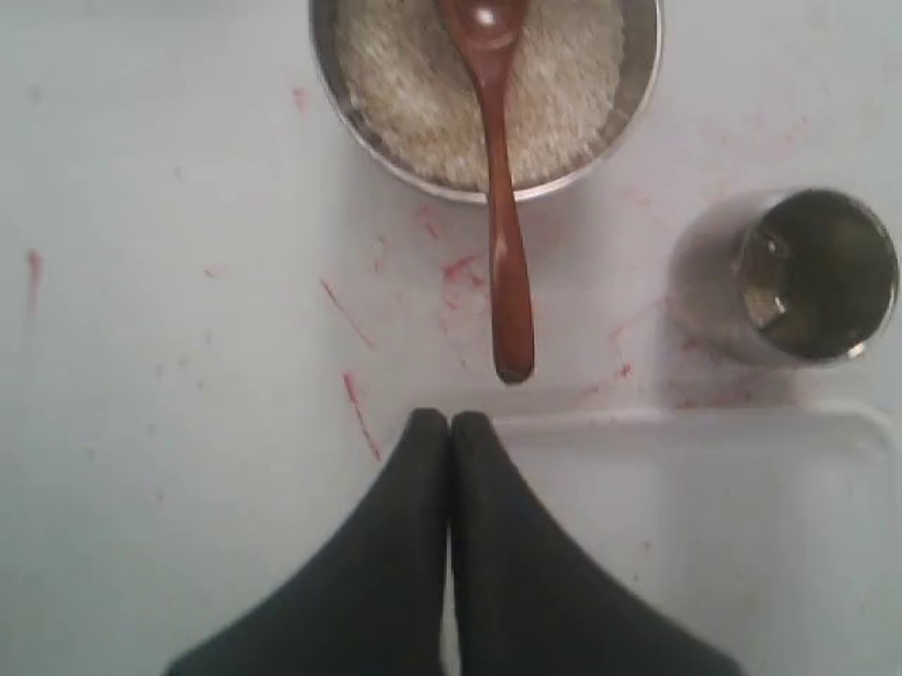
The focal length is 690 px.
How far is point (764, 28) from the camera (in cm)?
35.9
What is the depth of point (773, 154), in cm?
35.7
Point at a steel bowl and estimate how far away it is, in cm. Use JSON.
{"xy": [637, 28], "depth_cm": 28.5}
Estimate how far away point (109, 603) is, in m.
0.317
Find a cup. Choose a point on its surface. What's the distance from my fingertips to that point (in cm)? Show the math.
Where the fingertips would meet: at (446, 491), depth ≈ 12.0 cm
Cup: at (784, 275), depth ≈ 34.1 cm
Forward = object depth − fingertip depth = 34.1 − 12.0 = 22.1 cm
Right of the fingertips ≈ 16.4 cm
Down from the fingertips ≈ -4.7 cm
Total distance = √(forward² + right² + down²) = √(22.1² + 16.4² + (-4.7)²) = 27.9 cm
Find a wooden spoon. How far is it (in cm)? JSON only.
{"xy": [484, 27], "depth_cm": 28.9}
